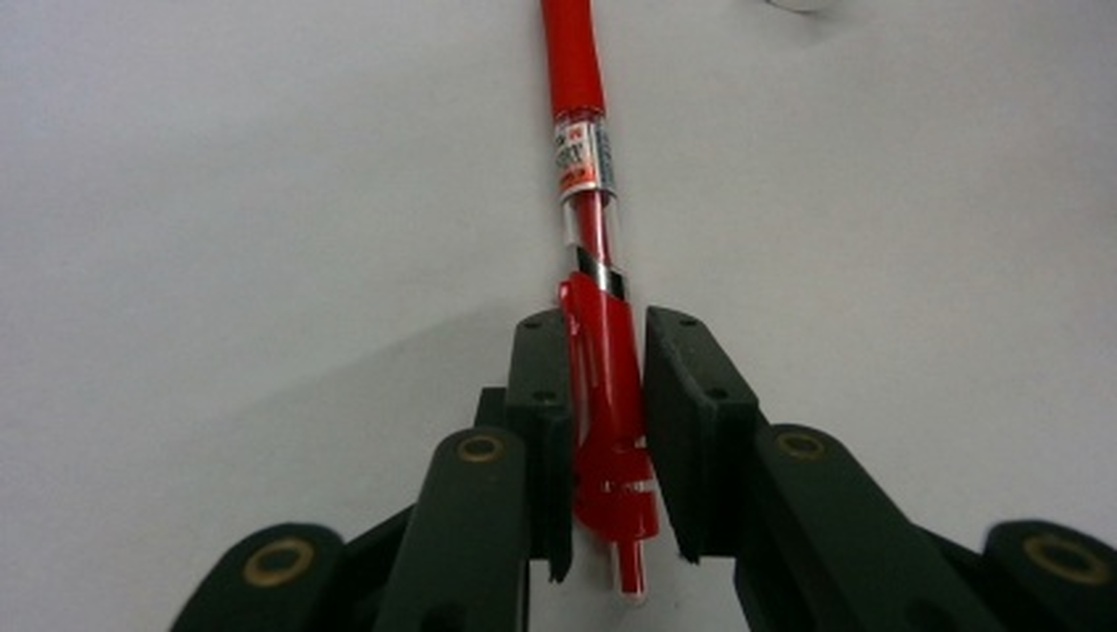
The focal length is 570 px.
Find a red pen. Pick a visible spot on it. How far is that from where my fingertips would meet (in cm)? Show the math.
Where the fingertips would meet: at (607, 354), depth ≈ 11.4 cm
Red pen: at (615, 496), depth ≈ 8.7 cm
Forward = object depth - fingertip depth = 8.7 - 11.4 = -2.7 cm
Right of the fingertips ≈ -0.1 cm
Down from the fingertips ≈ 2.0 cm
Distance = √(forward² + right² + down²) = √((-2.7)² + (-0.1)² + 2.0²) = 3.4 cm
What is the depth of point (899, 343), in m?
0.128
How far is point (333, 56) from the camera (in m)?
0.127
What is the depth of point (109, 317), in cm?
10.4
